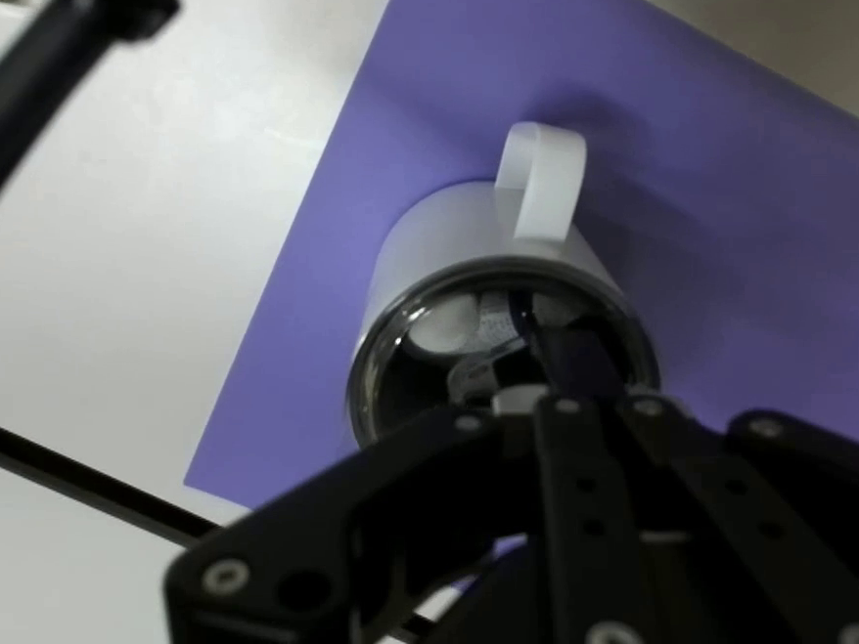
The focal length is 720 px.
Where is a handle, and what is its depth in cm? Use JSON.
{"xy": [546, 149], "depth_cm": 19.4}
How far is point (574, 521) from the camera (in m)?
0.09
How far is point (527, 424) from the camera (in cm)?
13.1
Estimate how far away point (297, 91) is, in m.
0.26
